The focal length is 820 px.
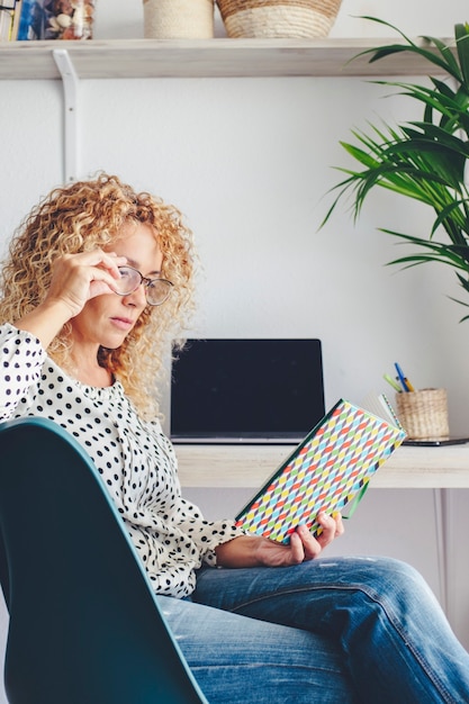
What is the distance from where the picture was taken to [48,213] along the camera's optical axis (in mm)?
1280

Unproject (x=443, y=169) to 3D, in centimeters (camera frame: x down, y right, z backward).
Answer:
(-36, 42, -162)

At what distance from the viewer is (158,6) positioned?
5.89 ft

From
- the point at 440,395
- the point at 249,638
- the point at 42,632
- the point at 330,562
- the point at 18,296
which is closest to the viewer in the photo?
the point at 42,632

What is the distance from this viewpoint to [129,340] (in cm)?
140

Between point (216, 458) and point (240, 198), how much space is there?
731 mm

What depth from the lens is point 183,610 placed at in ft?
2.90

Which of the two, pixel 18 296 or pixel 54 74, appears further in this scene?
pixel 54 74

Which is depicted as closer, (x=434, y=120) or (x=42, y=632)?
(x=42, y=632)

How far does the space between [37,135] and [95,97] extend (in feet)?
0.54

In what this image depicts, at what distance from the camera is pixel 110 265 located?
0.96 m

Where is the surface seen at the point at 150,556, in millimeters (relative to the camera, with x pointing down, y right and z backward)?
(269, -111, -1078)

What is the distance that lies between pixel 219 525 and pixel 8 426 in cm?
75

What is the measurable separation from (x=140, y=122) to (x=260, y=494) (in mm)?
1291

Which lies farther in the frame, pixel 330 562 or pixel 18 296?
pixel 18 296

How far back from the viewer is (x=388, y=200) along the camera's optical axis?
1927mm

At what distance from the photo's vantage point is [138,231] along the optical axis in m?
1.25

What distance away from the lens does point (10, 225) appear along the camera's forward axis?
6.41ft

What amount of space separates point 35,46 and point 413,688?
1550 millimetres

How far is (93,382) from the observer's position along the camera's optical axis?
1200 millimetres

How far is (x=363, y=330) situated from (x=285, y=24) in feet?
2.31

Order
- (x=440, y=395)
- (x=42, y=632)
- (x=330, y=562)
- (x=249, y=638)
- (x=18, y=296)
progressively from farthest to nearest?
(x=440, y=395)
(x=18, y=296)
(x=330, y=562)
(x=249, y=638)
(x=42, y=632)

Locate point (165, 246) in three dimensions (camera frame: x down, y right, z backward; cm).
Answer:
(-17, -11, -130)
